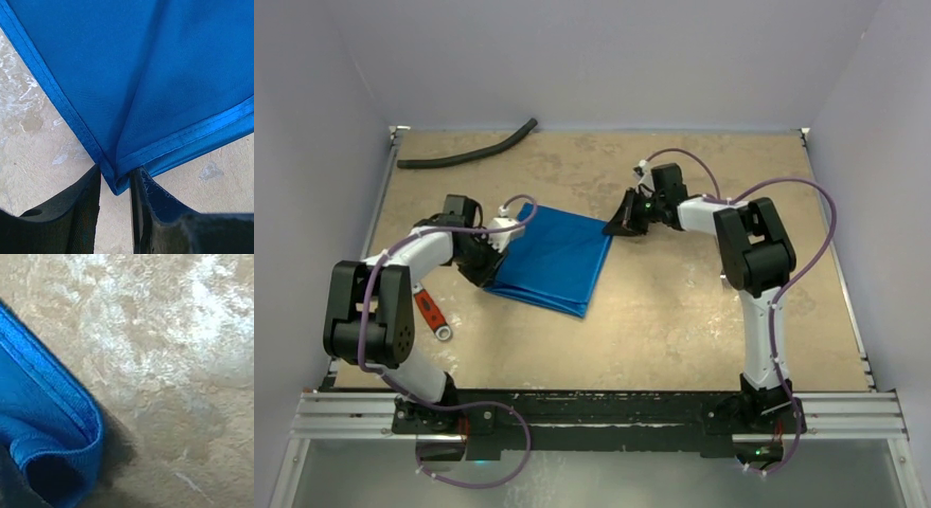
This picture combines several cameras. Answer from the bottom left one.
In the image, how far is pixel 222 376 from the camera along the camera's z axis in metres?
0.103

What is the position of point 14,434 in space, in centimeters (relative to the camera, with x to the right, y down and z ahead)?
(-2.8, 1.3, 13.9)

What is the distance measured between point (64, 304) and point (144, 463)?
0.124 ft

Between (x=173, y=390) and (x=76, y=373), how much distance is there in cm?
2.5

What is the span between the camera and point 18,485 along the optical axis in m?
0.107

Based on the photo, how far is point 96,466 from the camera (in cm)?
12.7

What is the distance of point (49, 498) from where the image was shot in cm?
13.6

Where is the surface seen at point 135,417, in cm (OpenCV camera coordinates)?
(0.1, 0.8, 11.8)

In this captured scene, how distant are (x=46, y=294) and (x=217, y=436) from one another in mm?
48

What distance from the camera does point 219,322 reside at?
0.100m

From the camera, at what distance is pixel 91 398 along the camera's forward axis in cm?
12.4

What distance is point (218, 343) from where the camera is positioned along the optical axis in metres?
0.102

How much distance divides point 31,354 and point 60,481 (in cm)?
3.1

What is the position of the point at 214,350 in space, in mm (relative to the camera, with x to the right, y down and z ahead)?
(14, -5, 103)

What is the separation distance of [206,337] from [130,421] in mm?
26

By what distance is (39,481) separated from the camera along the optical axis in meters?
0.135

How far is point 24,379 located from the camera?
5.31 inches
